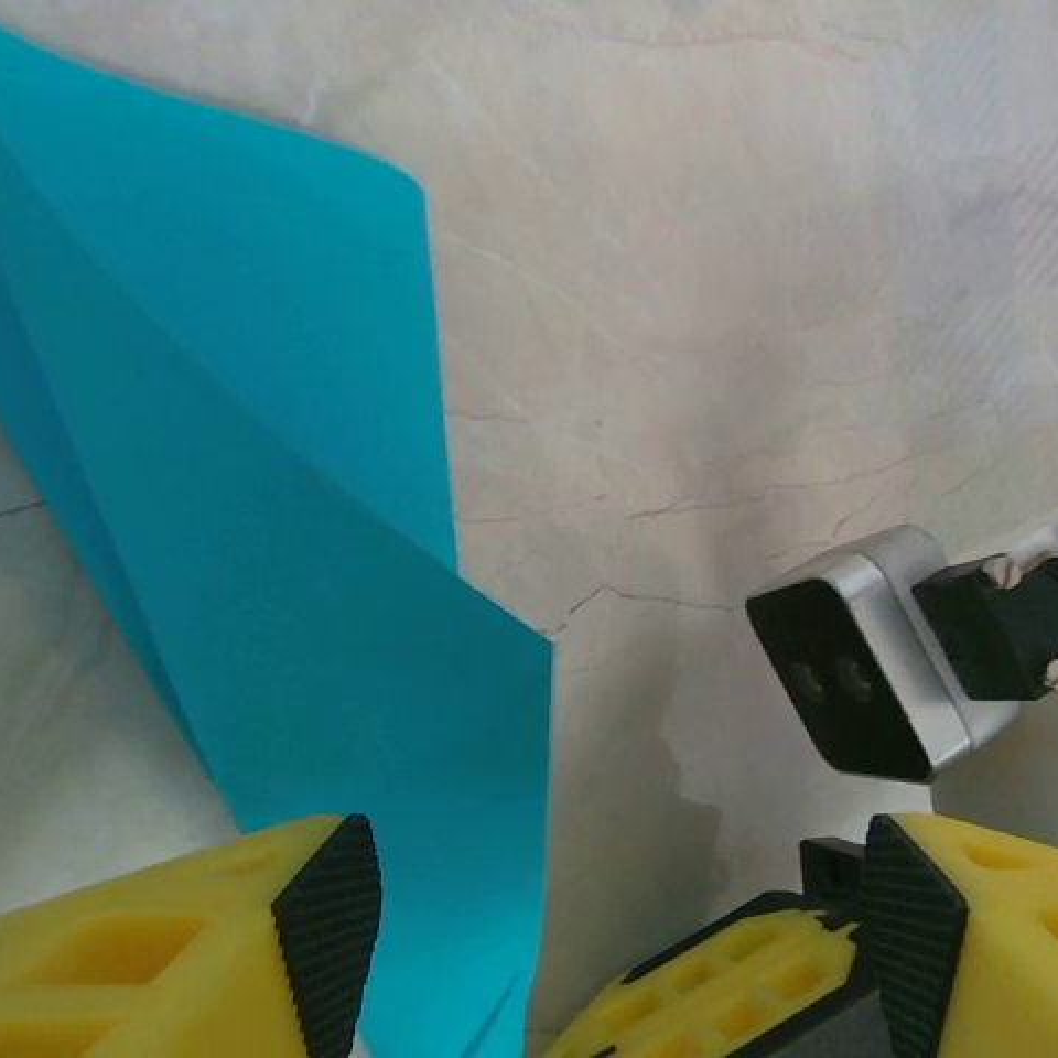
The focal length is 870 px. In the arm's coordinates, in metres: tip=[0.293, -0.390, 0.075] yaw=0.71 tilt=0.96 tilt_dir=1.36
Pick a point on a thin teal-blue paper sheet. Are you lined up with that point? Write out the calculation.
Thin teal-blue paper sheet: at (179, 292)
Going straight down, the gripper lands at: (357, 790)
Error right in the picture ≈ -0.027 m
Error up in the picture ≈ 0.067 m
Picture right, in the arm's axes = (cos(yaw), sin(yaw)) = (cos(0.71), sin(0.71)) = (0.758, 0.652)
Picture up, in the arm's axes = (-sin(yaw), cos(yaw)) = (-0.652, 0.758)
Move = error right × picture right + error up × picture up = -0.027 × (0.758, 0.652) + 0.067 × (-0.652, 0.758) = (-0.064, 0.033) m
Goal = tip + move = (0.293, -0.390) + (-0.064, 0.033) = (0.229, -0.357) m
Length of the move = √((-0.064)² + 0.033²) = 0.072 m
Lined up (within 0.02 m)? 0.072 ≥ 0.02, so no
